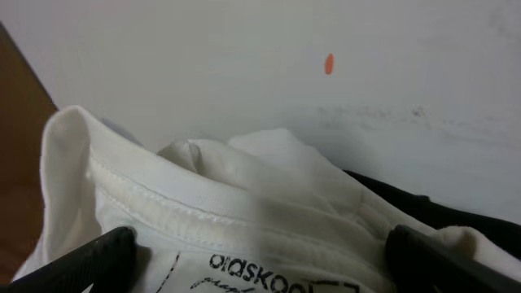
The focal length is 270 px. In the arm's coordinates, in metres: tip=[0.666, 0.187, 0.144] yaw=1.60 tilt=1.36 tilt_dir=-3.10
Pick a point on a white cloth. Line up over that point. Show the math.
White cloth: pixel (242, 210)
Going straight down, the gripper lands at: (259, 240)
Gap right in the image ≈ -0.006 m
Gap up in the image ≈ 0.006 m
Image right, in the arm's axes = (cos(yaw), sin(yaw)) = (cos(1.60), sin(1.60)) = (-0.029, 1.000)
Image up, in the arm's axes = (-sin(yaw), cos(yaw)) = (-1.000, -0.029)
Move = gap right × image right + gap up × image up = -0.006 × (-0.029, 1.000) + 0.006 × (-1.000, -0.029) = (-0.006, -0.006) m
New position = tip + move = (0.666, 0.187) + (-0.006, -0.006) = (0.660, 0.181) m
Distance to move = √((-0.006)² + (-0.006)²) = 0.008 m
Already lined up (within 0.02 m)? 0.008 < 0.02, so yes
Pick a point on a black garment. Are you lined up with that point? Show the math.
Black garment: pixel (436, 216)
Going straight down, the gripper lands at: (259, 240)
Gap right in the image ≈ 0.106 m
Gap up in the image ≈ 0.046 m
Image right, in the arm's axes = (cos(yaw), sin(yaw)) = (cos(1.60), sin(1.60)) = (-0.029, 1.000)
Image up, in the arm's axes = (-sin(yaw), cos(yaw)) = (-1.000, -0.029)
Move = gap right × image right + gap up × image up = 0.106 × (-0.029, 1.000) + 0.046 × (-1.000, -0.029) = (-0.049, 0.105) m
New position = tip + move = (0.666, 0.187) + (-0.049, 0.105) = (0.617, 0.292) m
Distance to move = √((-0.049)² + 0.105²) = 0.116 m
Lined up (within 0.02 m)? 0.116 ≥ 0.02, so no
